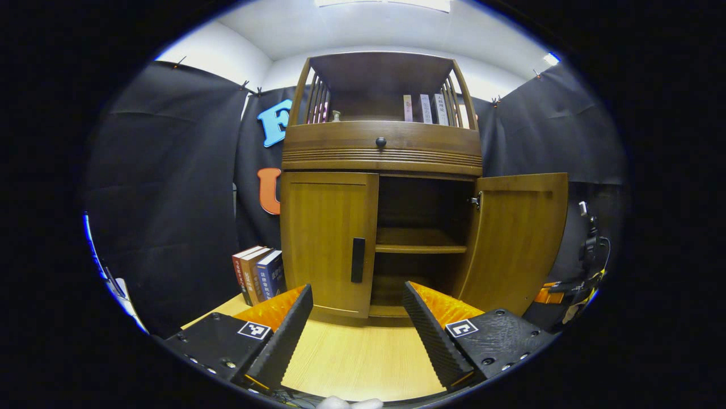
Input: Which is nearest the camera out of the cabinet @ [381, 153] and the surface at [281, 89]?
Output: the cabinet @ [381, 153]
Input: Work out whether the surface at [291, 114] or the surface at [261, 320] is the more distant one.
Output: the surface at [291, 114]
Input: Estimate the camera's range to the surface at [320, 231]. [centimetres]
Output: about 45.2 centimeters
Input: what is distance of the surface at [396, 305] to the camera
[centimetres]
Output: about 54.5 centimeters
